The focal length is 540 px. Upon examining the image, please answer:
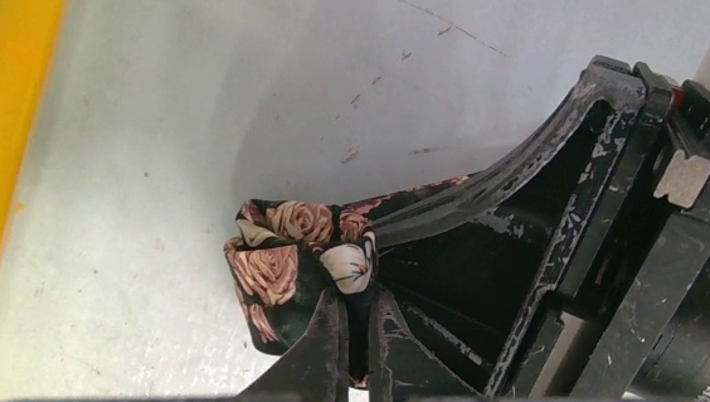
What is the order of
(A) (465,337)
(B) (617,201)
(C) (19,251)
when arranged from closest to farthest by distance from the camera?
(B) (617,201) → (A) (465,337) → (C) (19,251)

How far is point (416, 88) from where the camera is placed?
0.708 ft

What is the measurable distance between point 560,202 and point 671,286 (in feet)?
0.10

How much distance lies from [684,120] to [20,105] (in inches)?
5.51

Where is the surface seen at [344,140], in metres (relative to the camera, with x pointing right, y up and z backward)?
(-0.004, 0.023, -0.209)

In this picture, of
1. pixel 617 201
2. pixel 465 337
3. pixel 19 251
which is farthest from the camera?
pixel 19 251

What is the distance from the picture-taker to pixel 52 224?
17.8cm

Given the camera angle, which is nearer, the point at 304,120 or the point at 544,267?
the point at 544,267

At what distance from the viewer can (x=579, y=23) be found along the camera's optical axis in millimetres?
238

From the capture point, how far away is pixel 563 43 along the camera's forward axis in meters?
0.24

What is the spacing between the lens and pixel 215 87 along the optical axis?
0.19m

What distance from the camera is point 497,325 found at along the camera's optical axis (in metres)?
0.14

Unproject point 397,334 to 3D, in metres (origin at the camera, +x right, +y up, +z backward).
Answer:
(0.008, -0.026, -0.104)

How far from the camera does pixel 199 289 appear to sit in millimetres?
197

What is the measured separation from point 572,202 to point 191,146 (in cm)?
12.9

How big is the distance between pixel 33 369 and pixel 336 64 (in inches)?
5.89

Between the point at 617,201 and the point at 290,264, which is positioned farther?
the point at 290,264

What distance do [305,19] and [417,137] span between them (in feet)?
0.20

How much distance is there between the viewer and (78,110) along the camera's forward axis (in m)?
0.18

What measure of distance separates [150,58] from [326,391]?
0.14m

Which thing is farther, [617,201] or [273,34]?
[273,34]

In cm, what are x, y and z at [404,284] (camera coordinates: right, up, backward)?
(1.4, -2.4, -15.3)

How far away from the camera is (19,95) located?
11.6 centimetres
